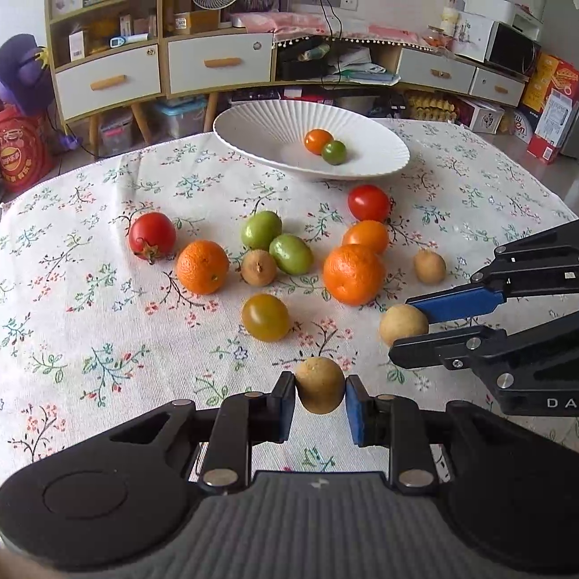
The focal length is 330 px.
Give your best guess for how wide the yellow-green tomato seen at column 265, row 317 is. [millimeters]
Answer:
32 mm
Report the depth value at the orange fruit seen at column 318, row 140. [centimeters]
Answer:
33.1 cm
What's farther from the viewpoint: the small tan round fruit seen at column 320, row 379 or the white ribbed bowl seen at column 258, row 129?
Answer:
the white ribbed bowl
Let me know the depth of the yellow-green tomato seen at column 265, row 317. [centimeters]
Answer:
19.3 cm
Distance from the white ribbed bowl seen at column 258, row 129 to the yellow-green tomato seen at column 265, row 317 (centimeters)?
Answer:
25.5 cm
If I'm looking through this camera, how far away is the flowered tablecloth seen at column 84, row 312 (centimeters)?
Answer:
20.1 cm
